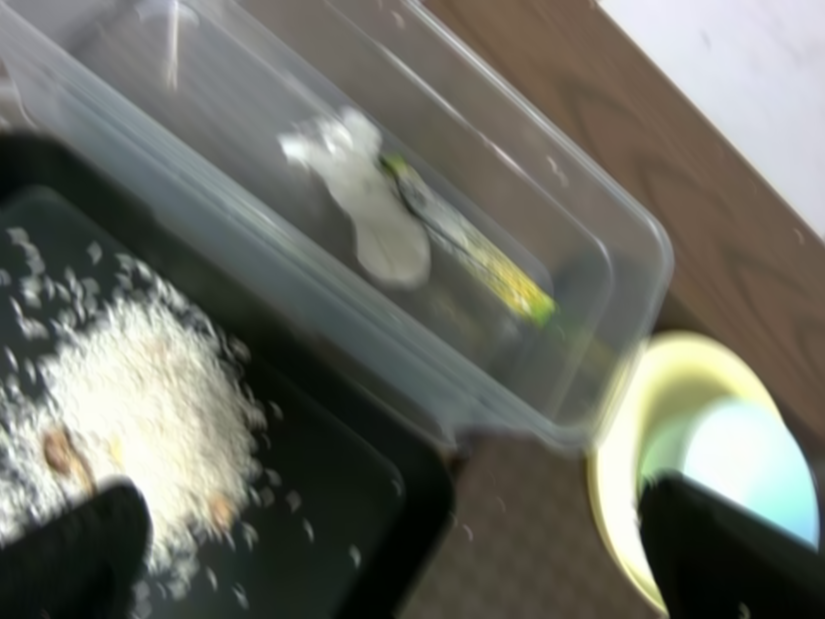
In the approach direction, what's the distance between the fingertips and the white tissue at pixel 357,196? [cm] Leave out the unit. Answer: 22.3
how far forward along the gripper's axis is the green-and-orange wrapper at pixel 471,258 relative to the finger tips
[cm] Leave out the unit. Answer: 22.4
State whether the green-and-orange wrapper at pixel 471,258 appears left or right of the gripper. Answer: right
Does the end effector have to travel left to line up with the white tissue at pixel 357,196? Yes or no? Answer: yes
